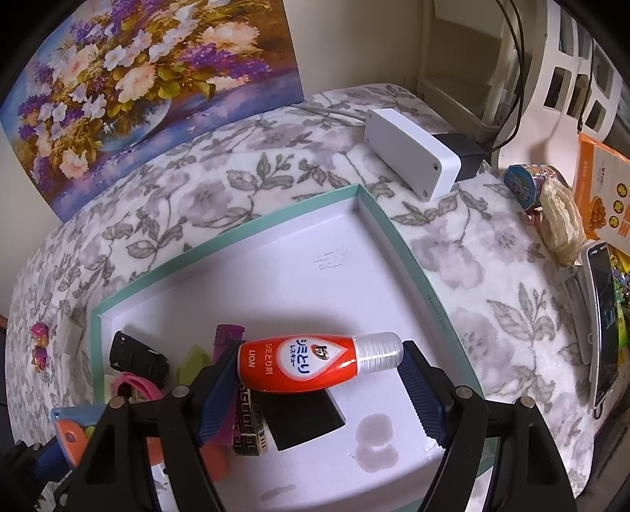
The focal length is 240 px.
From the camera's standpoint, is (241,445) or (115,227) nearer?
(241,445)

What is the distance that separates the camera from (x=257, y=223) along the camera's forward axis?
6.91 inches

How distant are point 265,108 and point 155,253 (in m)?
0.265

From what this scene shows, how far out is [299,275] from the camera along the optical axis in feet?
0.600

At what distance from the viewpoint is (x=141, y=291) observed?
0.583 feet

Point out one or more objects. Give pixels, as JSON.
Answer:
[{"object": "clear ribbed cap", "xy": [379, 352]}]

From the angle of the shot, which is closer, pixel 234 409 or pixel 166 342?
pixel 234 409

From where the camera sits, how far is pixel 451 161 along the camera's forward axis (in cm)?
16.3

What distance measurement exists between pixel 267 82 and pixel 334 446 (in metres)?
0.427

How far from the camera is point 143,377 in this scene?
0.136 metres

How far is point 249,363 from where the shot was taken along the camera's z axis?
96 millimetres

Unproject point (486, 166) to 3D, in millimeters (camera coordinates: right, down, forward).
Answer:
(205, -135, 221)

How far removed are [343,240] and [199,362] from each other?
0.143m

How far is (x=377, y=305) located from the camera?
0.167 meters

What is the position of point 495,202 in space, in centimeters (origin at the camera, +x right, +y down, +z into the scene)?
(18.8, -7.9, 19.8)

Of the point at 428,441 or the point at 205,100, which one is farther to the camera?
the point at 205,100

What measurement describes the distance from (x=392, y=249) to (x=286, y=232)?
8.5 cm

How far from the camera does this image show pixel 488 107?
0.221 m
